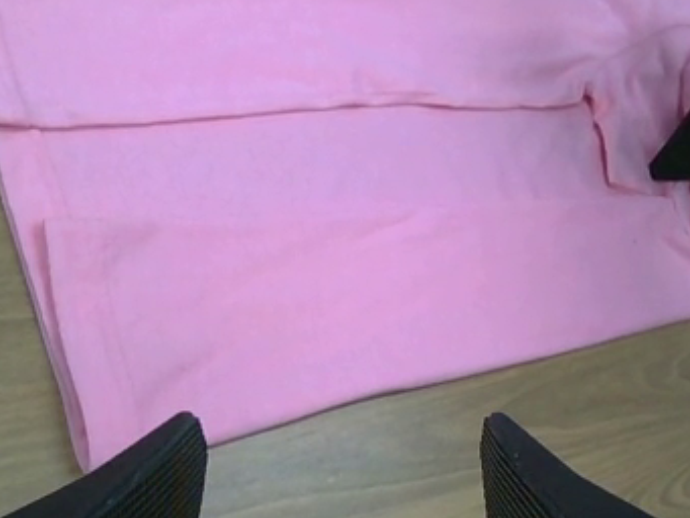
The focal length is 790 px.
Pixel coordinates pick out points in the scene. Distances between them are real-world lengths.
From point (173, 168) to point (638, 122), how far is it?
0.339 metres

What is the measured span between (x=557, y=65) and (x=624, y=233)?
0.123 meters

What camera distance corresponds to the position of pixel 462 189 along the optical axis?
459 mm

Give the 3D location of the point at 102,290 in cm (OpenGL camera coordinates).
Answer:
(-10.1, -1.4, -33.3)

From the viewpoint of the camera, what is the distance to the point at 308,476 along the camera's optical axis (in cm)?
34.4

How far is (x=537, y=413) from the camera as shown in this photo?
421mm

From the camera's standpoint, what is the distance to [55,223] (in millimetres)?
335

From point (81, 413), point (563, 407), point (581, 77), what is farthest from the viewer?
point (581, 77)

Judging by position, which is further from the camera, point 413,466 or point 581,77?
point 581,77

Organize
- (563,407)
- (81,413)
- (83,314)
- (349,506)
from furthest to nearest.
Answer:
(563,407)
(349,506)
(83,314)
(81,413)

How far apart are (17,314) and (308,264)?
0.135m

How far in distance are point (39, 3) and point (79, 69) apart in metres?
0.035

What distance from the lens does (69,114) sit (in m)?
0.359

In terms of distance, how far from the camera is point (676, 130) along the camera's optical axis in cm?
51.9

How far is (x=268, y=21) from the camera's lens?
43.6 cm

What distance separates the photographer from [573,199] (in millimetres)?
501

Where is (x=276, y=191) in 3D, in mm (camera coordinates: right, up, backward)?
(-34, 33, -397)

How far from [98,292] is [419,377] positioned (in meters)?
0.159

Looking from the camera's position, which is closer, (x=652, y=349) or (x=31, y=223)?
(x=31, y=223)

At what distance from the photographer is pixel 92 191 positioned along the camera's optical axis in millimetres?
350

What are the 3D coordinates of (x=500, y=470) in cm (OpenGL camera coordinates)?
(2.5, -3.4, -12.3)

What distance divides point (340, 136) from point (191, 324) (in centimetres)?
14.2

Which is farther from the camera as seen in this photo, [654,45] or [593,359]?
[654,45]
